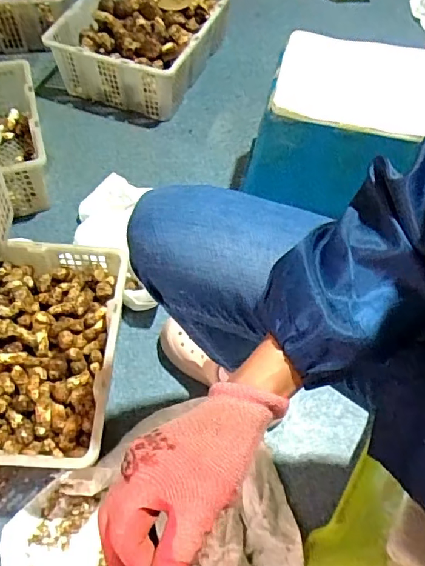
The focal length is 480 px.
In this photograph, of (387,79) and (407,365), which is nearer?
(407,365)

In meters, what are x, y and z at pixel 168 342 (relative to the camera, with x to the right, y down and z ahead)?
(-0.075, 0.101, 0.832)

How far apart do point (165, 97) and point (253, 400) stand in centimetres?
95.9

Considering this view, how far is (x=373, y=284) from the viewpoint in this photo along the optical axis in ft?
1.166

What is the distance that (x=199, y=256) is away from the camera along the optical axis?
0.420m

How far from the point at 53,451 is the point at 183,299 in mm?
381

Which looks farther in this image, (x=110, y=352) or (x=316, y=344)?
(x=110, y=352)

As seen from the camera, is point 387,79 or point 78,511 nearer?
point 78,511

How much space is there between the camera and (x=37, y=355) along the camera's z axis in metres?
0.748

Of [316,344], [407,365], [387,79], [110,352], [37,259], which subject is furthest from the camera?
[387,79]

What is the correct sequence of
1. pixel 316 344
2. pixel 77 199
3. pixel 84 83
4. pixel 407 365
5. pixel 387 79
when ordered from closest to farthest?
pixel 316 344 < pixel 407 365 < pixel 387 79 < pixel 77 199 < pixel 84 83

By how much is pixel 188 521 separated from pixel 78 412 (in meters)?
0.422

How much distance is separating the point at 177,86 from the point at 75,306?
72.0cm

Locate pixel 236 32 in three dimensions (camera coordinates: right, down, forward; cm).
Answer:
(6.8, -70.4, 134.0)

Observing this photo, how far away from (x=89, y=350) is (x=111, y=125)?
2.134 feet

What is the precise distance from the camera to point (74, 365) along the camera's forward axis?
73.3cm

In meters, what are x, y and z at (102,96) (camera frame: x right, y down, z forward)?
(-0.282, -0.478, 1.209)

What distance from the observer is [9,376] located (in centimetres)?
72.1

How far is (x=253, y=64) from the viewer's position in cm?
131.0

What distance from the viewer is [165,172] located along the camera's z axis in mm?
1111

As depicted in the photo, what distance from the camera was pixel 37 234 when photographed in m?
0.999

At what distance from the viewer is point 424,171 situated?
1.170ft

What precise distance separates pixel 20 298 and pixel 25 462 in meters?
0.256
